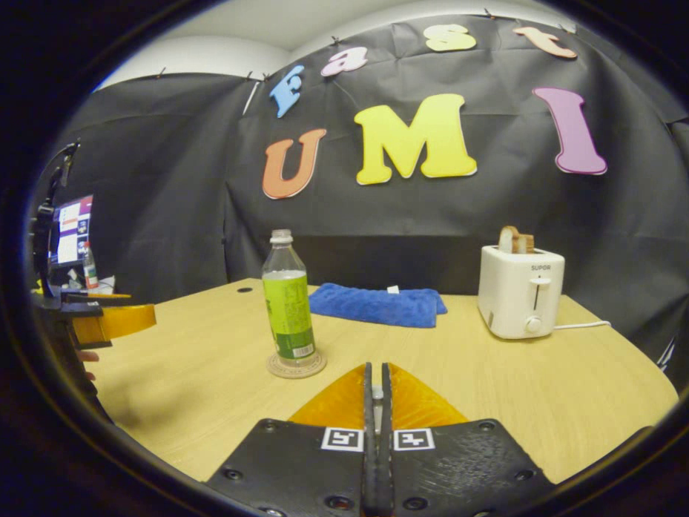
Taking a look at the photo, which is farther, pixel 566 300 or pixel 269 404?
pixel 566 300

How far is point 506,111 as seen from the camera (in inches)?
17.77

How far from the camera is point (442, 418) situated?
0.241ft

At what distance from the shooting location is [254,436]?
0.060m

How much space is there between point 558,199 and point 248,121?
1520 millimetres

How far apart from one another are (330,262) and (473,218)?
51.2 cm

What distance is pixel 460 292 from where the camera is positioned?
0.637 metres

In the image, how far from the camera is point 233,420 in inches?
7.32

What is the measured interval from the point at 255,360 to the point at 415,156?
70.5 cm

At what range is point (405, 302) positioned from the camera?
21.87 inches

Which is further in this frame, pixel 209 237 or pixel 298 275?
pixel 209 237

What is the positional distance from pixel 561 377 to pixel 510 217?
1.556ft

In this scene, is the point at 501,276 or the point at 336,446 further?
the point at 501,276

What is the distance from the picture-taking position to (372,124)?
0.723 meters

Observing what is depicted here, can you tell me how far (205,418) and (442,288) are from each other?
674 millimetres

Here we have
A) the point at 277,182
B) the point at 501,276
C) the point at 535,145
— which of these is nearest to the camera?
the point at 501,276

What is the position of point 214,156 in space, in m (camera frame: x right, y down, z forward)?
(-0.759, -0.674, 1.140)

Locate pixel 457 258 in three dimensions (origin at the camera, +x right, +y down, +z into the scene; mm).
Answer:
(311, -5, 626)

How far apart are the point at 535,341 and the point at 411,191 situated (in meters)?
0.555

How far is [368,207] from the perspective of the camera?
768mm

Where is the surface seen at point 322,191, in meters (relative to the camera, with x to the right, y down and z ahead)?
(-0.086, -0.282, 0.875)

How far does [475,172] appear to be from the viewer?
55.2 centimetres

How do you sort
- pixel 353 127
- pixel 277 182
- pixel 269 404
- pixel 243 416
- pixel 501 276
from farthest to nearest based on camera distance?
pixel 277 182
pixel 353 127
pixel 501 276
pixel 269 404
pixel 243 416
